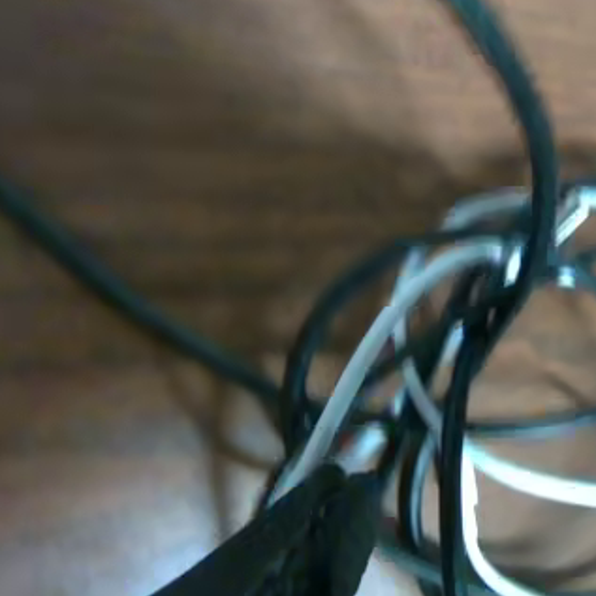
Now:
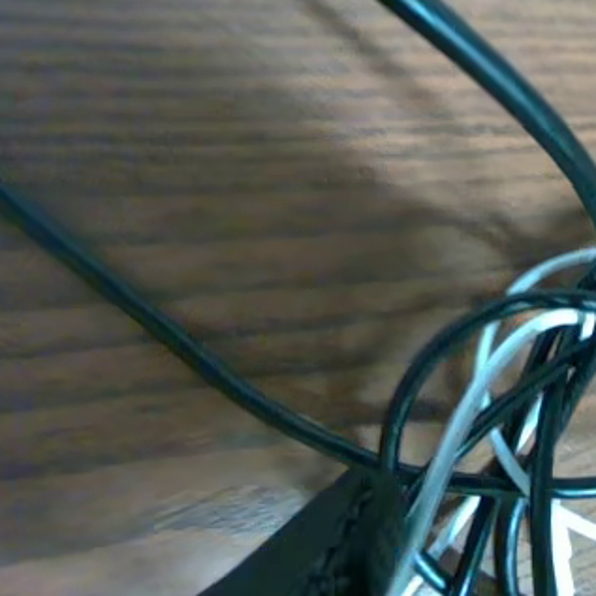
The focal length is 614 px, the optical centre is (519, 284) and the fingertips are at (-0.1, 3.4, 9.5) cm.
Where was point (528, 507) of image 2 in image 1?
[438, 448]
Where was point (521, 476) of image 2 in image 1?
[433, 415]
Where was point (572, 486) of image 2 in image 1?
[484, 429]
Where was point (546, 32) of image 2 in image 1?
out of view
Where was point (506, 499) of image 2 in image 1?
[415, 437]
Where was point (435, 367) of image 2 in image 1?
[349, 301]
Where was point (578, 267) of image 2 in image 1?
[505, 212]
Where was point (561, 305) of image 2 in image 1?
[486, 243]
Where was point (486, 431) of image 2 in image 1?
[399, 369]
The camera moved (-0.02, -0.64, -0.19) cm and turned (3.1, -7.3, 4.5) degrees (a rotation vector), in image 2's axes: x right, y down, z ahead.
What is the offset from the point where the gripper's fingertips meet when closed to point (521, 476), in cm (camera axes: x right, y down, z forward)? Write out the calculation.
Match in image 1: (433, 415)
Lens distortion: small
Corrected for the turn = (433, 415) rotated by (-3.1, 7.3, -4.5) degrees = (523, 452)
Disparity in y = 452 - 476 = -24 px
Pixels from centre = 452 - 284 = 168 px
Depth = (focal length · move down - pixels from centre · move ahead) / disparity = (614 · (-0.64) - 168 · (-0.19)) / (-24) = (-392.96 - (-31.92)) / (-24) = -361.04 / (-24) = 15.0 cm
Right of the camera = (x - centre x) · depth / focal length = (521 - 519) · 15.0 / 614 = 0.0 cm
Down from the camera = (y - centre y) · depth / focal length = (476 - 284) · 15.0 / 614 = 4.7 cm
From the fingertips = (right, down, depth) - fingertips = (0.0, 4.7, 15.0) - (-0.1, 3.4, 9.5) = (0.1, 1.3, 5.5) cm
Between the fingers? no
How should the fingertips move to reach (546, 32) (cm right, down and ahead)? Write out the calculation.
Match in image 1: out of view, so can't triangulate
Depth by eye ≈ 18.8 cm
Right of the camera = (x - centre x) · depth / focal length = (546 - 519) · 18.8 / 614 = 0.8 cm
Down from the camera = (y - centre y) · depth / focal length = (32 - 284) · 18.8 / 614 = -7.7 cm
From the fingertips = (right, down, depth) - fingertips = (0.8, -7.7, 18.8) - (-0.1, 3.4, 9.5) = (0.9, -11.1, 9.3) cm
Between the fingers? no
